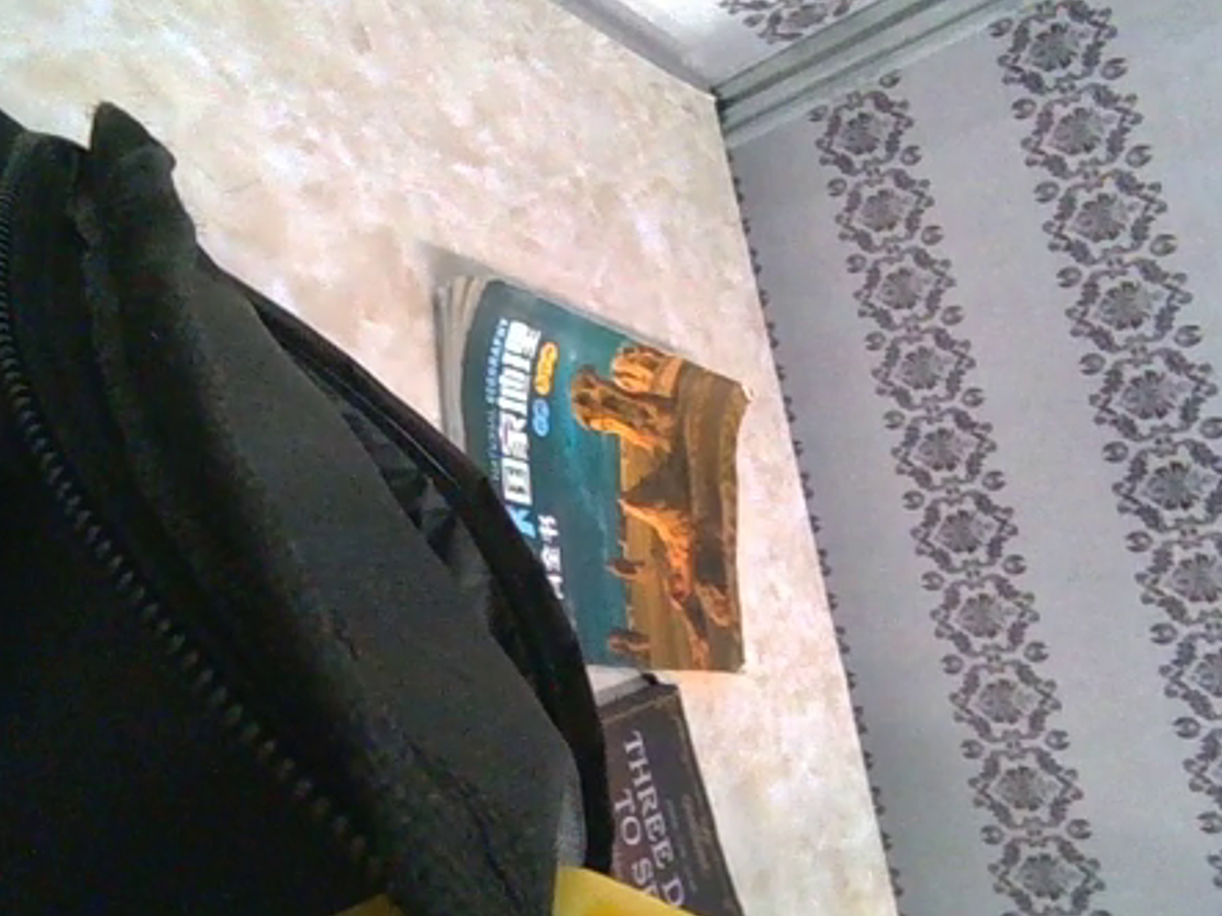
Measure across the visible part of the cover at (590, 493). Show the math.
Actual size ≈ 15.3 cm
Endpoints: (589, 657), (593, 320)
Size in pixels = √((593 - 589)² + (657 - 320)²) = 337 px
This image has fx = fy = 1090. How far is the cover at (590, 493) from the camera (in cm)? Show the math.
Distance = focal length · actual size / size in pixels = 1090 · 15.3 / 337 = 49.5 cm
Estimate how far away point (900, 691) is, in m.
0.78
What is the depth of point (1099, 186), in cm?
69.5
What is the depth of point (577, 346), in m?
0.50
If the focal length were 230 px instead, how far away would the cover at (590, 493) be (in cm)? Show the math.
Distance = focal length · actual size / size in pixels = 230 · 15.3 / 337 = 10.4 cm
